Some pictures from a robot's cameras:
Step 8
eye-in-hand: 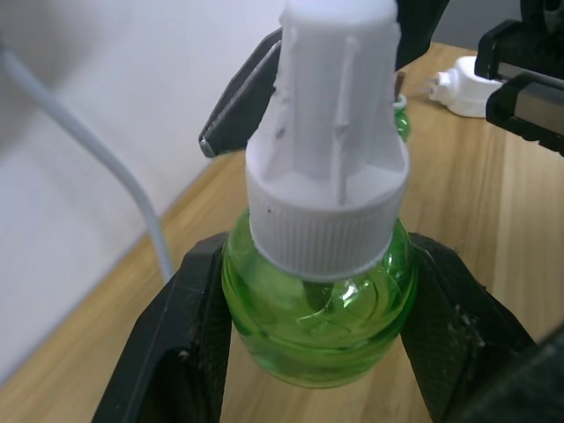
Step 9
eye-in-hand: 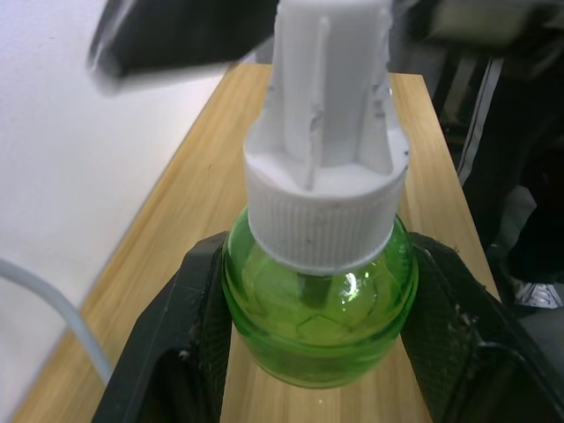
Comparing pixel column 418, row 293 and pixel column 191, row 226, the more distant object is pixel column 191, row 226.
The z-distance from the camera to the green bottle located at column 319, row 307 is 65 mm.
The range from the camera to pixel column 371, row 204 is 55 mm.
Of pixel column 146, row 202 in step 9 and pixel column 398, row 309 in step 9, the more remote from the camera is pixel column 146, row 202 in step 9.
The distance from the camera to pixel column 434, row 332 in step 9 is 67 mm.
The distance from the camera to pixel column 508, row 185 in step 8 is 276 mm.
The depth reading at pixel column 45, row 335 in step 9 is 203 mm.
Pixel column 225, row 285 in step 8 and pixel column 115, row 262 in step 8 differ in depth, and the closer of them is pixel column 225, row 285 in step 8.
